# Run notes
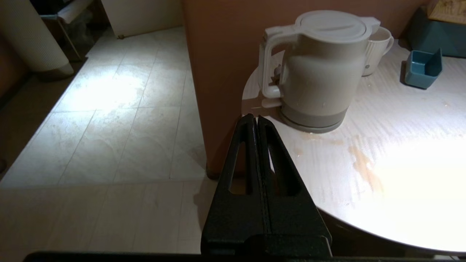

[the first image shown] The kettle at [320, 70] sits 38.6 centimetres from the camera.
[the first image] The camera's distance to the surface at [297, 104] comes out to 44.5 centimetres.
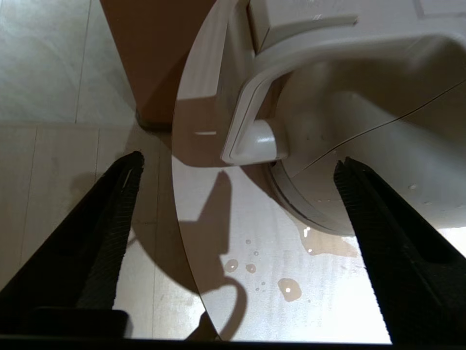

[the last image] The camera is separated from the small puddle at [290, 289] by 25.5 centimetres.
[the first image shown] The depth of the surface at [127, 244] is 109.4 centimetres.
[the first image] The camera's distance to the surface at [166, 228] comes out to 113.9 centimetres.
